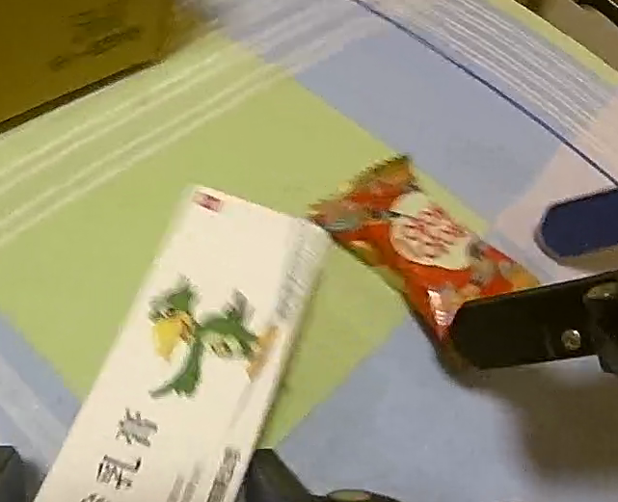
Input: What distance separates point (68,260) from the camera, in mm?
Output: I'd say 200 millimeters.
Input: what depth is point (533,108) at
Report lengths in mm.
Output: Its depth is about 303 millimeters.
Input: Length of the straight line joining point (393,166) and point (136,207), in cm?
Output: I get 8.3 centimeters.
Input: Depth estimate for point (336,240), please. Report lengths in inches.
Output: 8.7 inches.
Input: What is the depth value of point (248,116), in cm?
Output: Estimated at 25.6 centimeters.
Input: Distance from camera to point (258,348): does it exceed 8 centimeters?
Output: Yes
